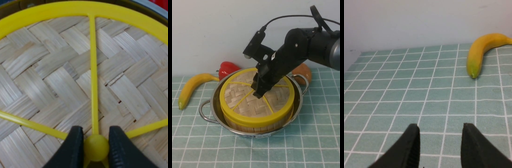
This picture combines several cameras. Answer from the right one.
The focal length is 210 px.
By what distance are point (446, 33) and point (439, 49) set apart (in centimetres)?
4.5

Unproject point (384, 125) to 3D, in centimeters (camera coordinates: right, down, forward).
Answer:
(-7.3, 7.0, 35.8)

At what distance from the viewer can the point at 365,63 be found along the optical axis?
1.852 ft

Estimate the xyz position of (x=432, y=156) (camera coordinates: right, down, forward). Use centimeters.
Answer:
(0.6, 10.0, 28.9)

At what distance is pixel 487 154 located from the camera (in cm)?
8.1

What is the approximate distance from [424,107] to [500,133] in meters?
0.137

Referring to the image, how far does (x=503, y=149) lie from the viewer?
27.8 cm

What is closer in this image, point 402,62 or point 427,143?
point 427,143

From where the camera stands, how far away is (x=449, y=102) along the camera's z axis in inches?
14.78

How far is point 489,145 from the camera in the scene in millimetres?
89

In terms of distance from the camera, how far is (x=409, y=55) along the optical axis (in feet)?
1.830

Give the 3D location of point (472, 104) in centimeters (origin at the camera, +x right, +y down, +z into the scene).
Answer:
(7.7, 3.6, 36.0)

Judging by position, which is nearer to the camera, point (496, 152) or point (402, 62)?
point (496, 152)

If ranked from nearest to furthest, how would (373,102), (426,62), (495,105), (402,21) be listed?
(495,105) → (373,102) → (426,62) → (402,21)

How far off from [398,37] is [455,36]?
156 mm

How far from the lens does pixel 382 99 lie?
419 mm

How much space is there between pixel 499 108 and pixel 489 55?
180 millimetres

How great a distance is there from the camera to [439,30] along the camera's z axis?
21.98 inches

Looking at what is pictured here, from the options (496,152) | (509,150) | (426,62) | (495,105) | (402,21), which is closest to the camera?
(496,152)

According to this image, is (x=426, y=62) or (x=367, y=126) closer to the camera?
(x=367, y=126)

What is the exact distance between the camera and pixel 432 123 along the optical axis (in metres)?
0.341

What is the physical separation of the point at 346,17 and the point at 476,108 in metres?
0.434

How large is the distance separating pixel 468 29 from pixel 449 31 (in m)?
0.051
